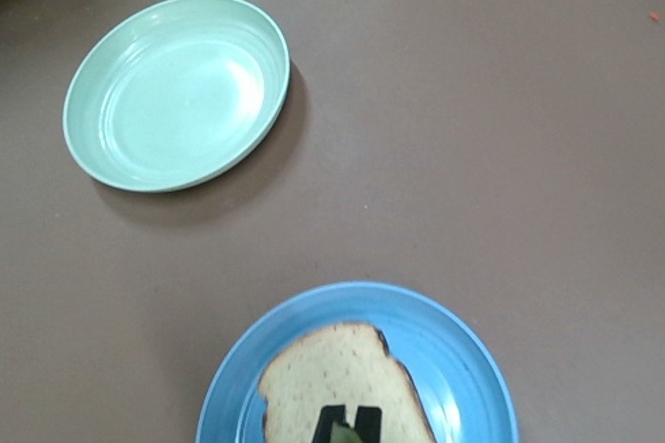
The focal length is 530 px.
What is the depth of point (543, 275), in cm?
36.2
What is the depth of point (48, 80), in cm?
49.4
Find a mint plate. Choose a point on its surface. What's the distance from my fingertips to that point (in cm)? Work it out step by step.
Where the fingertips would meet: at (353, 441), depth ≈ 16.4 cm
Mint plate: at (177, 90), depth ≈ 45.4 cm
Ahead = object depth - fingertip depth = 45.4 - 16.4 = 29.0 cm
Right of the fingertips ≈ -17.2 cm
Down from the fingertips ≈ -19.8 cm
Total distance = √(ahead² + right² + down²) = √(29.0² + (-17.2)² + (-19.8)²) = 39.1 cm
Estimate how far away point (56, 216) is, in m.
0.43
